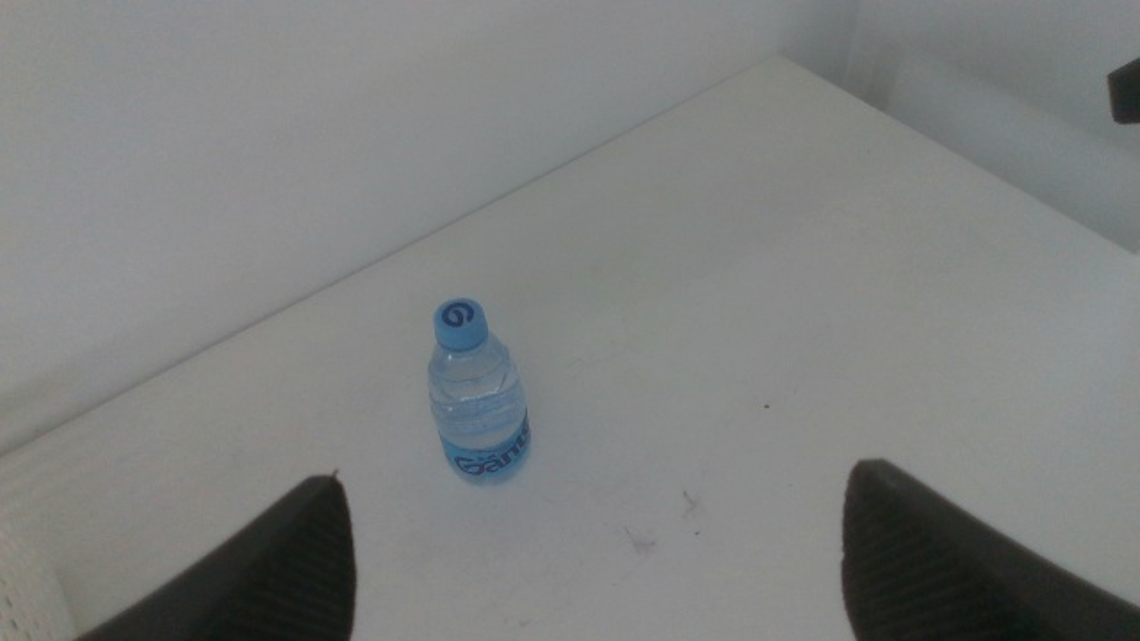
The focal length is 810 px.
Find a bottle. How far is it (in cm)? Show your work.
Pixel: (472, 374)
Edges: (431, 399), (519, 382)
Apparent size = √((519 − 431)² + (399 − 382)²) = 90 px
Real size ≈ 6.0 cm
Depth = focal length × real size / apparent size = 810 × 6.0 / 90 = 54.0 cm
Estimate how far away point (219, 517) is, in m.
0.597
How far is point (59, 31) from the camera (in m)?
0.478
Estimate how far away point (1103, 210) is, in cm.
83.7
